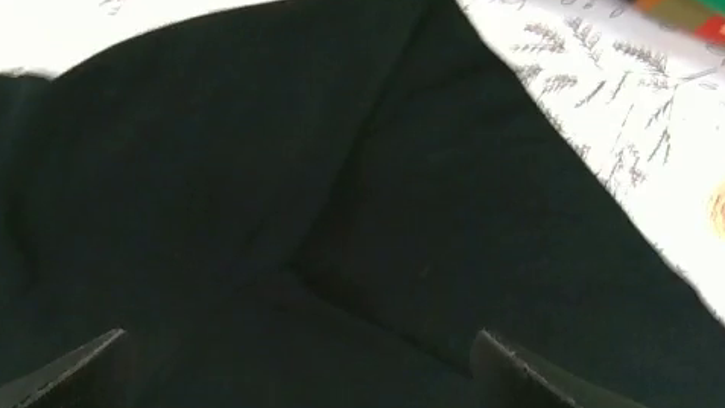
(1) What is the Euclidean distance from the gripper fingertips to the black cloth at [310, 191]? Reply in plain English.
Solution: From the end effector fingertips to the black cloth at [310, 191] it is 137 mm.
